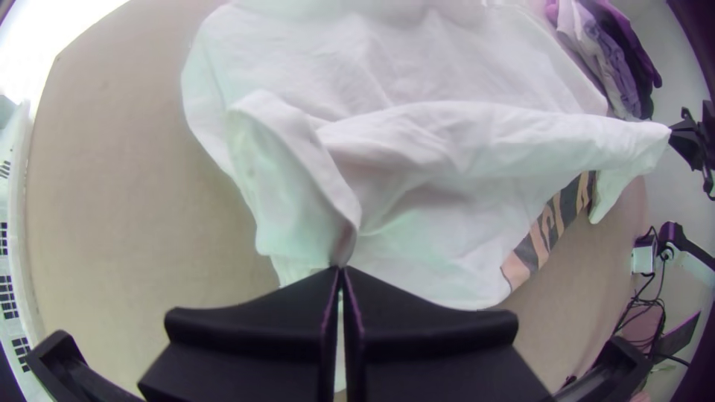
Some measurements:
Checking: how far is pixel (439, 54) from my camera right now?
Measured from the camera, pixel (439, 54) is 207 mm away.
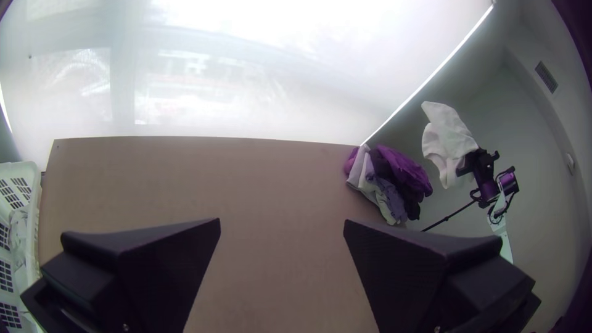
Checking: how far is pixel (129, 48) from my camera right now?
Measured from the camera, pixel (129, 48) is 380 mm away.
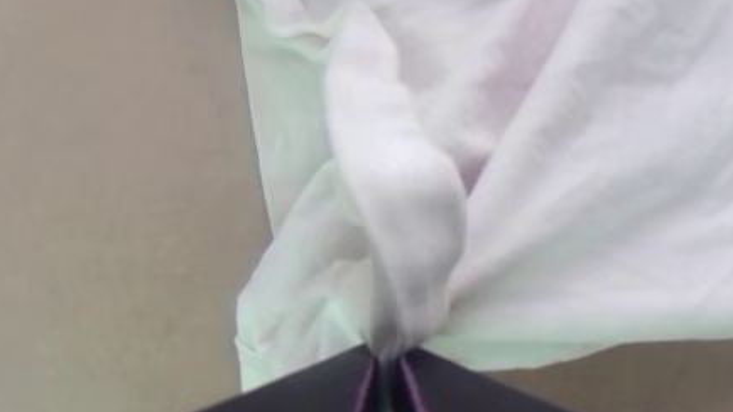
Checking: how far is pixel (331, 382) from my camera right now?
Measured from the camera, pixel (331, 382) is 82 mm away.
